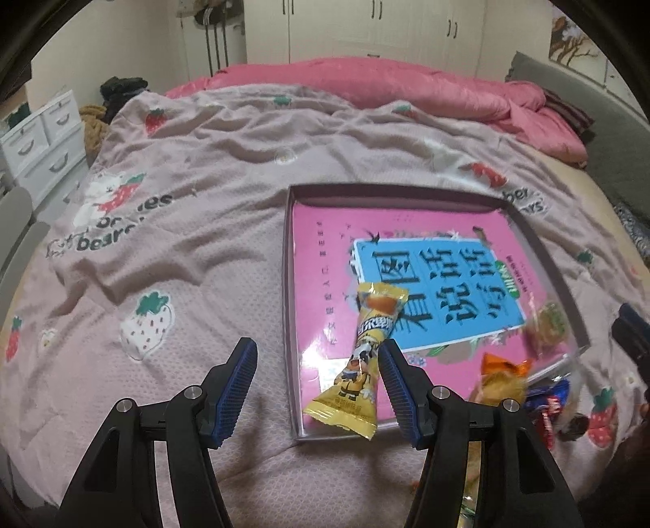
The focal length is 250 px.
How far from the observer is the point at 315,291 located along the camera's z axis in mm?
204

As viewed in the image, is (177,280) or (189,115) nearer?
(177,280)

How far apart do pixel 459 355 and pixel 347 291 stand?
0.109m

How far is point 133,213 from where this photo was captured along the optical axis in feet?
0.760

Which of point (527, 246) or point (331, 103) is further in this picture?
point (331, 103)

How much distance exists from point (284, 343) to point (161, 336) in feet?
0.363

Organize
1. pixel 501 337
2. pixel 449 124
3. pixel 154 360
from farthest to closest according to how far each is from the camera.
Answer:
pixel 449 124 → pixel 501 337 → pixel 154 360

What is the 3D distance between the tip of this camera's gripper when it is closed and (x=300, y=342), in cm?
5.1

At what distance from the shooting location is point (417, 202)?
271 mm

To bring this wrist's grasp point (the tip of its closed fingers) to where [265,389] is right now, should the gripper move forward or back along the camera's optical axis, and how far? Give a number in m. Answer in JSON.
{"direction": "forward", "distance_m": 0.022}

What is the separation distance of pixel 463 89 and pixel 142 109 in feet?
3.088

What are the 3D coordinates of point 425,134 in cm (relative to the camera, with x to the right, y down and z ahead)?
(19.6, -26.6, 37.9)

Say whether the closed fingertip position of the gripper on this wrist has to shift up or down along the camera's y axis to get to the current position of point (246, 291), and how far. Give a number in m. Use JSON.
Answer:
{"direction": "up", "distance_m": 0.024}

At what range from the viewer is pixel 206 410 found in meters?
0.067

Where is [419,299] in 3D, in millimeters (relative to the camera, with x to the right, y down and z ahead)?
(86, 18, 204)

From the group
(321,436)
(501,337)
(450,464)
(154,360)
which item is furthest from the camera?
(501,337)

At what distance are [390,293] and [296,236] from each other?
104 millimetres

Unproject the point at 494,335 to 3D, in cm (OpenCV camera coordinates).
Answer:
(15.7, 5.1, 18.1)

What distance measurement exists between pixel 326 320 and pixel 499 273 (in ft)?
0.651

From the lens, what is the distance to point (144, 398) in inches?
5.42

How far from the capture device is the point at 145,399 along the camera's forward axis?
0.450 feet

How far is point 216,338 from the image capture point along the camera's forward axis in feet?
0.570

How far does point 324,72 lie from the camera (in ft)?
1.667

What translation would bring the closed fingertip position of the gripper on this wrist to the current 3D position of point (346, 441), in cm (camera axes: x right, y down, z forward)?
(1.7, 7.1, 0.6)

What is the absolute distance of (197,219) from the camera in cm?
23.8

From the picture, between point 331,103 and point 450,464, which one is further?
point 331,103

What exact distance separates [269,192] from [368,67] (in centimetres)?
68.5
